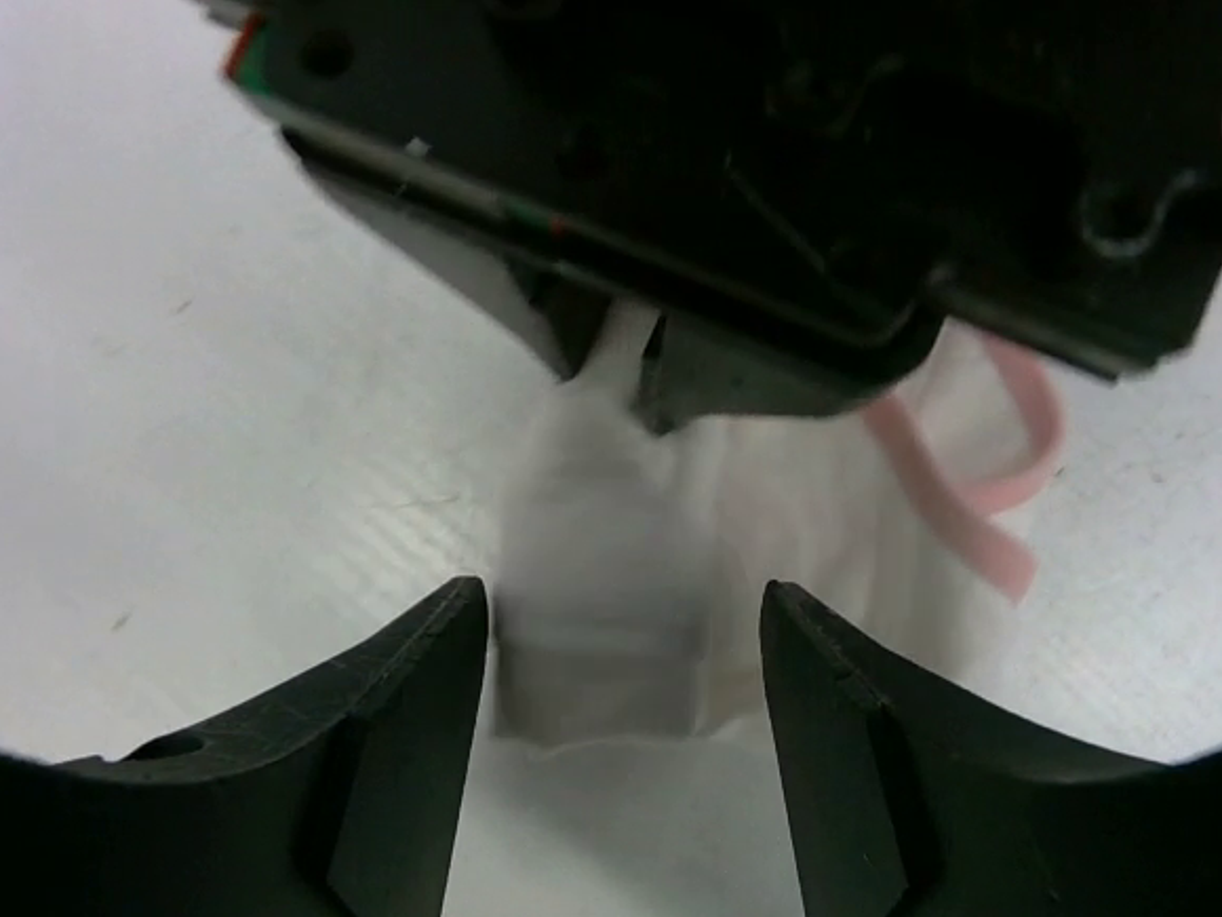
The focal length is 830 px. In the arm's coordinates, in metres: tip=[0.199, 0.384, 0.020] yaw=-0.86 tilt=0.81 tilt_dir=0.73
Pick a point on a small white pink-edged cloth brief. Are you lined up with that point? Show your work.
Small white pink-edged cloth brief: pixel (643, 544)
Where the gripper would land if lowered vertically: (607, 584)
Error right in the image: about 0.007 m
Error up in the image: about 0.008 m
Image right, in the arm's axes = (cos(yaw), sin(yaw)) = (cos(-0.86), sin(-0.86)) = (0.652, -0.758)
Image up, in the arm's axes = (-sin(yaw), cos(yaw)) = (0.758, 0.652)
Move = error right * image right + error up * image up = 0.007 * (0.652, -0.758) + 0.008 * (0.758, 0.652) = (0.011, 0.000) m
Target = tip + move = (0.199, 0.384) + (0.011, 0.000) = (0.210, 0.384) m
Distance to move = sqrt(0.011^2 + 0.000^2) = 0.011 m
Lined up (within 0.02 m)? 0.011 < 0.02, so yes
